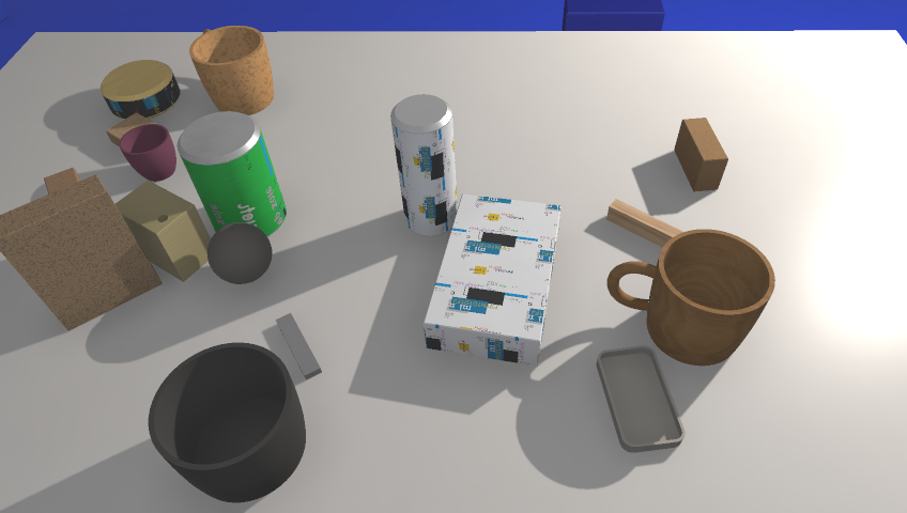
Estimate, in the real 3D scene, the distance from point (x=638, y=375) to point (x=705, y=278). 109 mm
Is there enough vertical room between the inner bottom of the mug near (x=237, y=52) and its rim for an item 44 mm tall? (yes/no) Yes
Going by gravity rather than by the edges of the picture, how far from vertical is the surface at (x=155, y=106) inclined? 0°
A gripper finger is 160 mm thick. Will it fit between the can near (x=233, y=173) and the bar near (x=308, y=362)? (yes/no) No
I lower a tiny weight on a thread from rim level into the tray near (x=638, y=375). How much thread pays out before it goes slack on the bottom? 8 mm
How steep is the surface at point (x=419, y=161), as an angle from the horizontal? 90°
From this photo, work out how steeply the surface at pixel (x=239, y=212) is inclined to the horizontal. 90°
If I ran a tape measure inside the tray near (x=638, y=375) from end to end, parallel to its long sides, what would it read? 81 mm
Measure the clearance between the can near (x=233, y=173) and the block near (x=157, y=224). 14 mm
